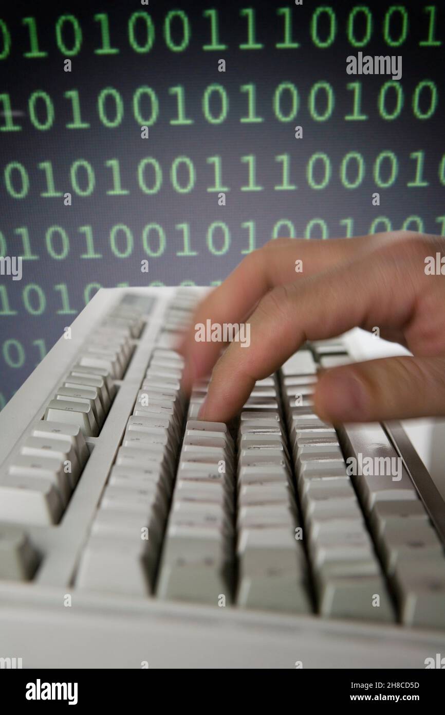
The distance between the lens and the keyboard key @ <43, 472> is 9.8 in.
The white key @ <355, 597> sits 8.6 in from the camera.
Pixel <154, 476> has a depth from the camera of 10.0 in.
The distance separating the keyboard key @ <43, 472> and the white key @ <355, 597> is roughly 3.7 in.
